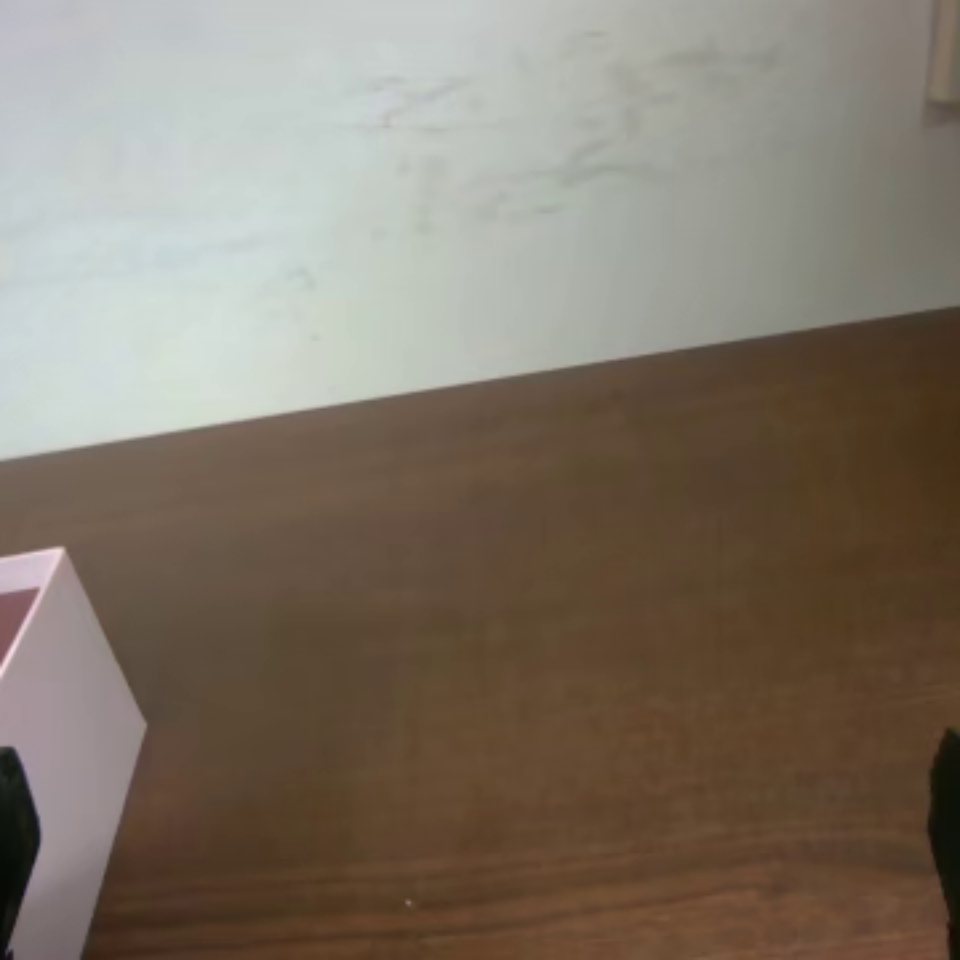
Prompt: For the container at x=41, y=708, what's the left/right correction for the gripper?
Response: Left by 130 millimetres.

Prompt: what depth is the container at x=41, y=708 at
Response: 273 millimetres.

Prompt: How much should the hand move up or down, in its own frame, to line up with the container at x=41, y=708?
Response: Down by 109 millimetres.

